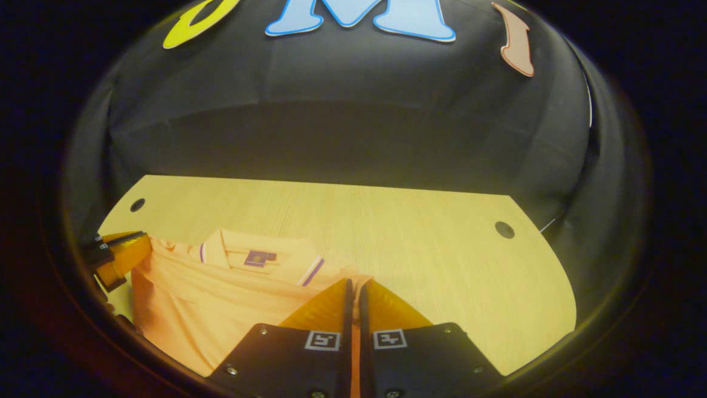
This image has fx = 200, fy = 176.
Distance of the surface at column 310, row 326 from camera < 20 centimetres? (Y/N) Y.
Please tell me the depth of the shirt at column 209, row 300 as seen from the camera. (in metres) 0.147 metres.
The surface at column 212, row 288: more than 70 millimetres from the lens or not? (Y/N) Y.
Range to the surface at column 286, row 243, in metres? 0.239 metres.
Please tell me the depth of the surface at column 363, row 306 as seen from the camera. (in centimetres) 10.2 centimetres.
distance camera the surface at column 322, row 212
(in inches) 12.2 inches.
